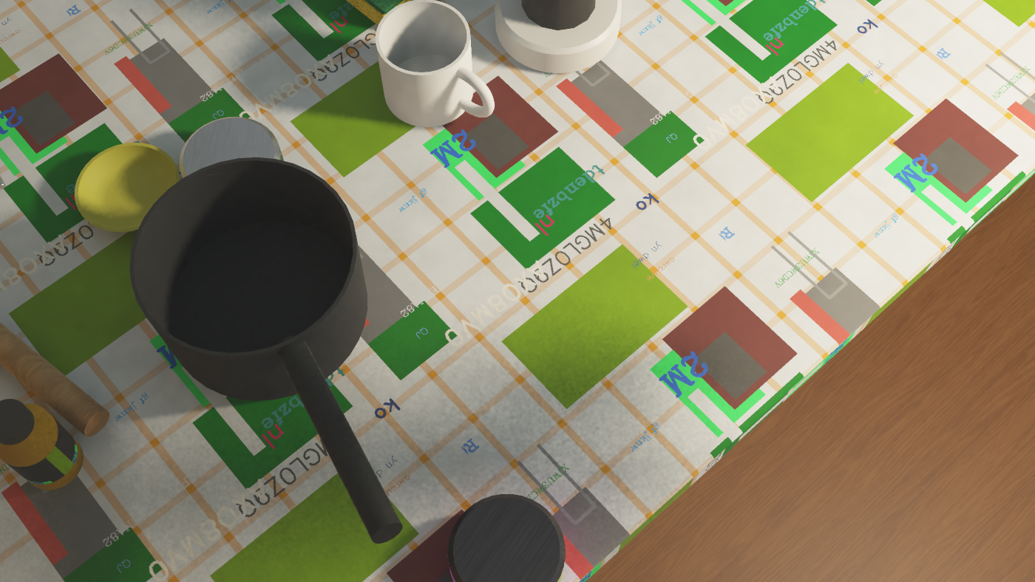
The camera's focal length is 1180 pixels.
Question: From the camera, how far is the bowl at pixel (x=123, y=185)? In m, please.
Answer: Close to 1.020 meters.

Question: From the camera, how far is the bottle at pixel (x=38, y=445)? In m, please.
Answer: Close to 0.844 meters.

Question: From the camera, how far is the mug at pixel (x=426, y=49)? In m, please.
Answer: Close to 1.077 meters.

Question: From the camera, how far is the pot at pixel (x=259, y=289)? In m, please.
Answer: Close to 0.975 meters.

Question: From the camera, how far is point (x=568, y=22)? In m, please.
Answer: Close to 1.049 meters.

Question: From the camera, how far is point (x=243, y=152)? In m, please.
Answer: Close to 0.998 meters.

Question: How much distance separates the camera from point (x=25, y=430)? In m, please.
Answer: It's about 0.829 meters away.

Question: What's the depth to point (x=599, y=572)? In m, please.
Answer: Around 1.623 meters.

